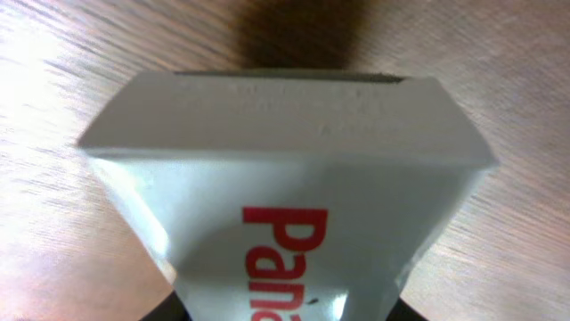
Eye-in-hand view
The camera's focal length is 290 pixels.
> What's the distance from my viewpoint to the spot at x=523, y=235?
4.2 in.
> More than 2 in between the camera and the spot at x=68, y=183? True or false?
True.
> Next, the distance between the spot at x=531, y=186 and the spot at x=486, y=237.
1.1 in.
> How far is the spot at x=519, y=185 from me, looking through this camera?
3.5 in.
> So how far away from us is the spot at x=184, y=289 in this picture?
2.1 in.
